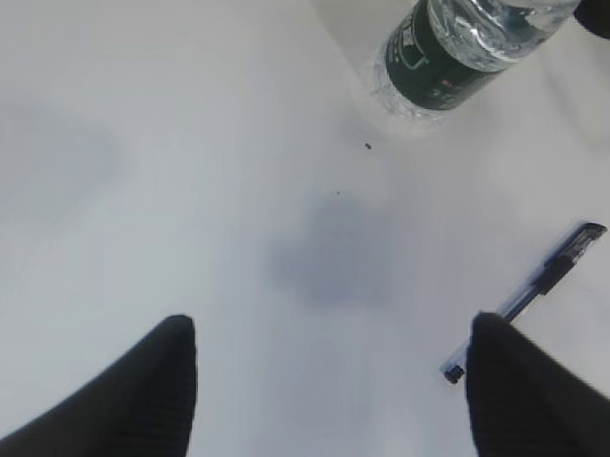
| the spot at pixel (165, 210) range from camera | 30.5 centimetres |
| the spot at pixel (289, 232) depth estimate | 32.1 centimetres |
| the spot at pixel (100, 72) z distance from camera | 30.7 centimetres |
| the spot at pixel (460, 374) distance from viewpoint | 33.0 centimetres |
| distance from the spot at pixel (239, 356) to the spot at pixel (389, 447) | 9.9 centimetres |
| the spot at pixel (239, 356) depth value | 30.3 centimetres |
